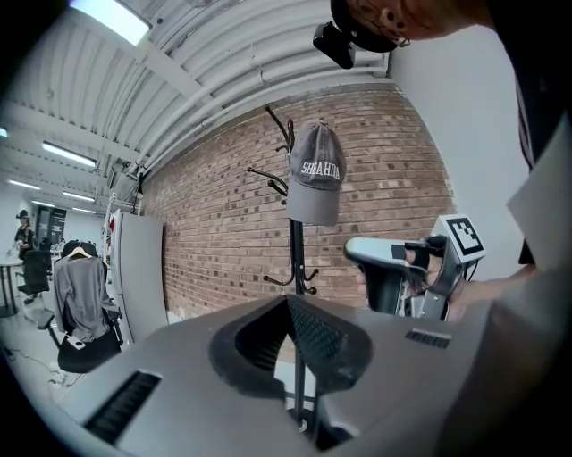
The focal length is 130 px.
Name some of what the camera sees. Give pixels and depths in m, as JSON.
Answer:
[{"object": "grey cap", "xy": [315, 183], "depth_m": 0.281}]

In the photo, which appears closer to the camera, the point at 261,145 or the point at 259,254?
the point at 259,254

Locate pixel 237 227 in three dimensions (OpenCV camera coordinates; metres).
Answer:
(-0.374, -0.005, 0.988)

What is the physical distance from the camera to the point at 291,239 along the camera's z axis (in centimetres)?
52.3

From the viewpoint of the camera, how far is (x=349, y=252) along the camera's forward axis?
0.17 metres

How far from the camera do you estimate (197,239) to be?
1128 millimetres

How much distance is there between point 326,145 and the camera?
26.8cm

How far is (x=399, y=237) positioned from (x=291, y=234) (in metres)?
0.62

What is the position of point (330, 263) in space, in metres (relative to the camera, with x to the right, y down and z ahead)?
(0.249, 0.206, 0.737)

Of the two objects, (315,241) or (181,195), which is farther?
(181,195)

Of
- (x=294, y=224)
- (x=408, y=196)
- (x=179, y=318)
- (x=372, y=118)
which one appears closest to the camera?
(x=294, y=224)

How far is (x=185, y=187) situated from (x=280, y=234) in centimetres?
132.0

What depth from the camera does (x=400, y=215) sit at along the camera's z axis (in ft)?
2.09

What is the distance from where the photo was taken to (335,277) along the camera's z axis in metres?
0.72

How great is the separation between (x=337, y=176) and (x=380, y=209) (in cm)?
58.2

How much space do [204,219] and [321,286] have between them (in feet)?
3.67

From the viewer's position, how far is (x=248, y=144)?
1074mm

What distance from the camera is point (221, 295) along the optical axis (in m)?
0.96
